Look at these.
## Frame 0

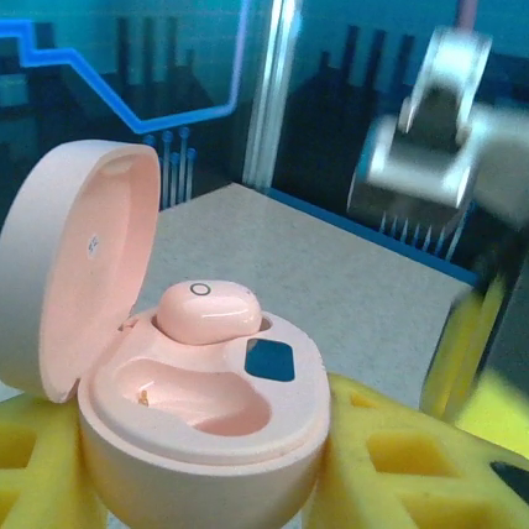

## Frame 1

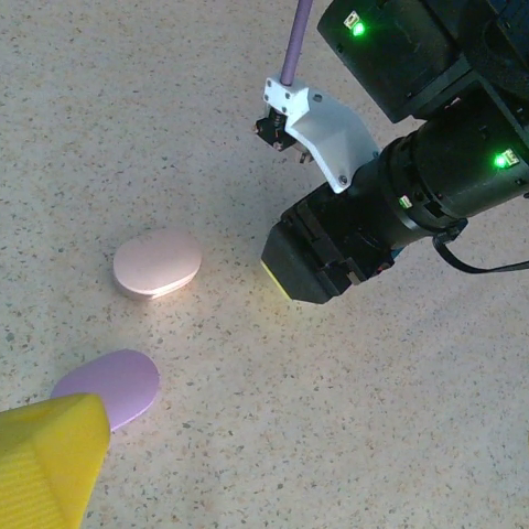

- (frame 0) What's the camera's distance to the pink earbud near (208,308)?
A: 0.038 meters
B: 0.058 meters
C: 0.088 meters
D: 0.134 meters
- C
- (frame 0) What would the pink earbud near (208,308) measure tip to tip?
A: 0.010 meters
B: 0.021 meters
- B
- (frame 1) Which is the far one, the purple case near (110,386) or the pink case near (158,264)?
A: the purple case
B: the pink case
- B
